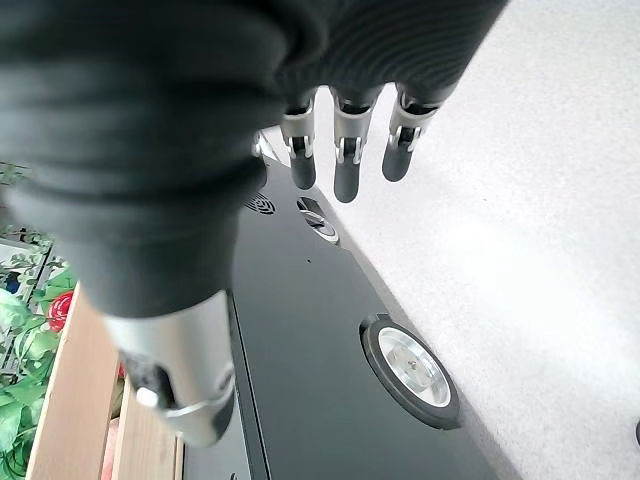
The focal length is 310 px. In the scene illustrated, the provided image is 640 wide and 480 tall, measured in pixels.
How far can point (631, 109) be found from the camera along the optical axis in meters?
0.502

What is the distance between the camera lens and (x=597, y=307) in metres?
0.474

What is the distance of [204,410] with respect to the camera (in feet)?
0.261

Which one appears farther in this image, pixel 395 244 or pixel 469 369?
pixel 395 244

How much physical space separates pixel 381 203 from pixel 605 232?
495 mm

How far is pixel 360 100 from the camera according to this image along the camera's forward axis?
13.5cm

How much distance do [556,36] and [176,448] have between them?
96.1cm

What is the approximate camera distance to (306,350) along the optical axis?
16.30 inches

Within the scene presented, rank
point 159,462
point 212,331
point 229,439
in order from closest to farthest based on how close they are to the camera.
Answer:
point 212,331, point 229,439, point 159,462

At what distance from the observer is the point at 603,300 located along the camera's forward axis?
1.545 feet

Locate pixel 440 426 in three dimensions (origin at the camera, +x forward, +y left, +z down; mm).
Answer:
(462, -196, 250)

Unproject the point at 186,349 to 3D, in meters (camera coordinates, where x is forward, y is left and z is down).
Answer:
(0.069, 0.026, 0.021)

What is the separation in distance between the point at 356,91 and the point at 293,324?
1.181 ft

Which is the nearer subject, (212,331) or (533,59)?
(212,331)

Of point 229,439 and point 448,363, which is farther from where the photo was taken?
point 448,363

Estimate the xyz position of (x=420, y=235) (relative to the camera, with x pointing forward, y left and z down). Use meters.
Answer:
(0.765, -0.278, -0.046)

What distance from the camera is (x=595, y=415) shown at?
44.2cm

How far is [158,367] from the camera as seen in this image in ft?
0.228

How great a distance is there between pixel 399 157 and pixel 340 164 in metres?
0.033

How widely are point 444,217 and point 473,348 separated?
0.953 feet

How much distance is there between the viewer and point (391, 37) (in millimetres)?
70

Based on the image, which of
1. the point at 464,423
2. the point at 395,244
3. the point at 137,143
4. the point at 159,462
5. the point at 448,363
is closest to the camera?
the point at 137,143

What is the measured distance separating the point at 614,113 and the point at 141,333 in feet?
2.473
